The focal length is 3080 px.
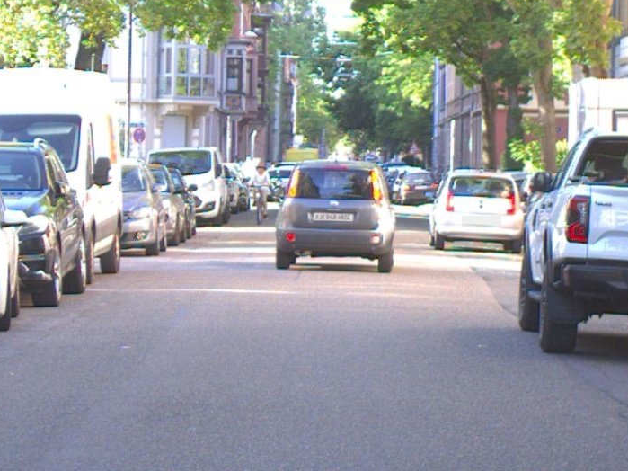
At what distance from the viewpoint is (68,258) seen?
31.7 m

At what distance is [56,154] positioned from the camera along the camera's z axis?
33440 millimetres

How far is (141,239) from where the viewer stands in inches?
1607

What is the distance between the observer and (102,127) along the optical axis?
38809mm

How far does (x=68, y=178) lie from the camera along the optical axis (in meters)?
31.8

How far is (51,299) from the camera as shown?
3229cm

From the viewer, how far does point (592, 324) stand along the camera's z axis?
984 inches

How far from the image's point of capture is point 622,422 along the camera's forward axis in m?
18.8
